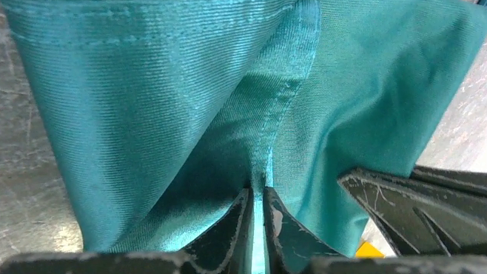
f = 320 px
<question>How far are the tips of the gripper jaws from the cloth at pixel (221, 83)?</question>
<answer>7.2 cm</answer>
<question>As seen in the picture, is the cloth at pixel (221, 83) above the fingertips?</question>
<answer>yes</answer>
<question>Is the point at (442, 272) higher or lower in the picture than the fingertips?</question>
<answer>lower</answer>
